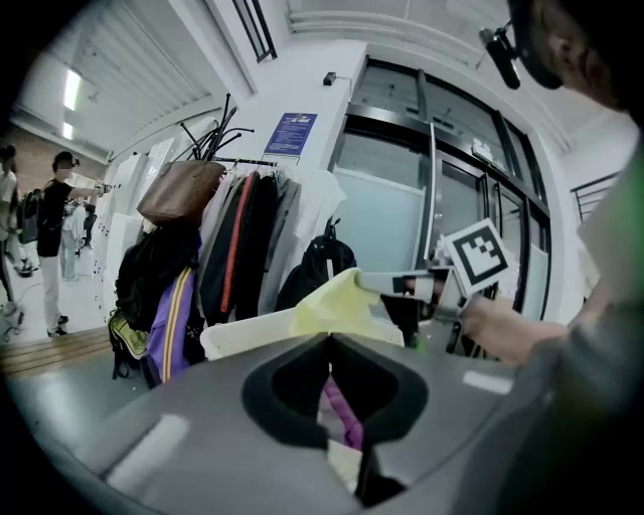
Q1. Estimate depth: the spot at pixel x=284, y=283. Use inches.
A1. 25.9 in

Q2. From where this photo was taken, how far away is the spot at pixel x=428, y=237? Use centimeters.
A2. 109.3 cm

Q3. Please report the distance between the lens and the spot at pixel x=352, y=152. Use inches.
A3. 52.7 in

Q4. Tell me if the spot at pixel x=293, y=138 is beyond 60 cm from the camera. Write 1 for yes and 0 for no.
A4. 1

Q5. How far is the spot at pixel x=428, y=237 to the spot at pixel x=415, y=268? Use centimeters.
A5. 27.1 cm

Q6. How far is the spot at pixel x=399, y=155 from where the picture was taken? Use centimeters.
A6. 131.9 cm

